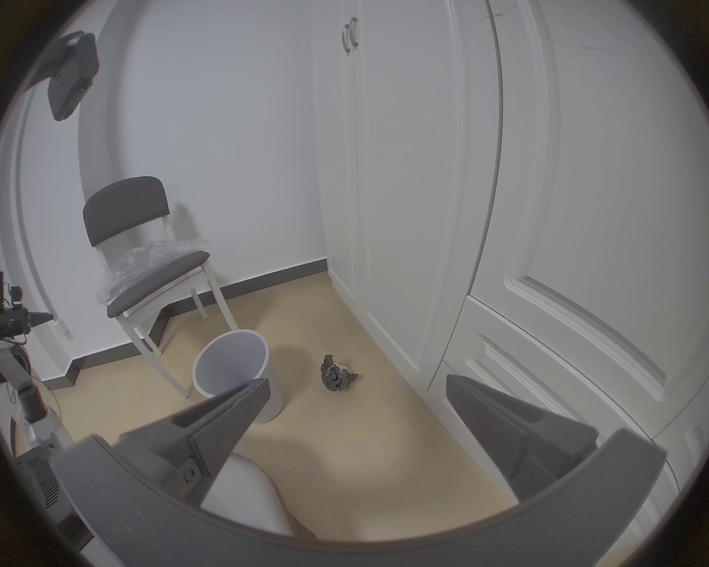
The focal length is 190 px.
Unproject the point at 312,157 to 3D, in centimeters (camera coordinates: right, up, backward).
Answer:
(-23.2, 69.2, -93.1)

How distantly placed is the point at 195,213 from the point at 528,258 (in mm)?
1241

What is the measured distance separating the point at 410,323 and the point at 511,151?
421 mm

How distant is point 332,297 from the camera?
1.07 meters

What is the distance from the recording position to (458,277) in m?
0.31

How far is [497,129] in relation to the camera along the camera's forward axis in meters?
0.17

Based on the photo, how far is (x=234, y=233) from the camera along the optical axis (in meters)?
0.93

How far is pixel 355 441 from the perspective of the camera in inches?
18.17

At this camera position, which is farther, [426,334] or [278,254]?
[278,254]

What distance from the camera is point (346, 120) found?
46.8cm

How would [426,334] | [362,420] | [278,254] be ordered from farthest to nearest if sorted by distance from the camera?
[278,254] > [362,420] > [426,334]

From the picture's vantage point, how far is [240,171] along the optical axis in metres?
0.80

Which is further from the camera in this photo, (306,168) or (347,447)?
(306,168)

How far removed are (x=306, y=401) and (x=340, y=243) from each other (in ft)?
2.02

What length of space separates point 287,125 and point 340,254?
74.3 centimetres

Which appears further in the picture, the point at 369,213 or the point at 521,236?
the point at 369,213

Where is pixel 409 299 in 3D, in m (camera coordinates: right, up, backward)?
(0.136, -0.038, -0.463)

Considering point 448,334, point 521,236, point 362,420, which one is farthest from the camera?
point 362,420

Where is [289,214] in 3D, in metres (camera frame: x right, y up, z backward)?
(-0.372, 0.396, -1.030)

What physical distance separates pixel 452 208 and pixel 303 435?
684mm

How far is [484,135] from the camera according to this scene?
0.19m

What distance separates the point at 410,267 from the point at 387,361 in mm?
434

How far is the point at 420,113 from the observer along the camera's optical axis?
0.849ft
